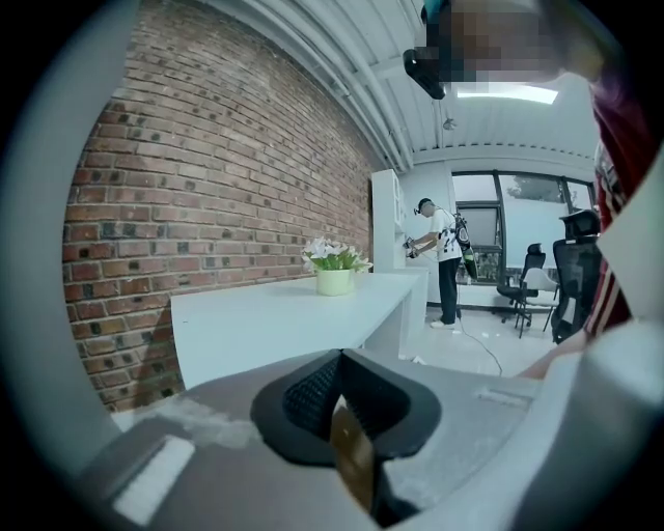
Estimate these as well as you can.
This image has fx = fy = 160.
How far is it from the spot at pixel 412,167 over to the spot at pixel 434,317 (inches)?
99.6 inches
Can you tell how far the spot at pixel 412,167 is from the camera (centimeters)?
233.4 centimeters
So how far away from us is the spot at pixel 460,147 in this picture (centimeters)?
190.7 centimeters
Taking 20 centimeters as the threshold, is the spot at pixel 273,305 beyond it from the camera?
yes
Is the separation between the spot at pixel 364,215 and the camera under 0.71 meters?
no
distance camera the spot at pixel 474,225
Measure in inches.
88.1 inches
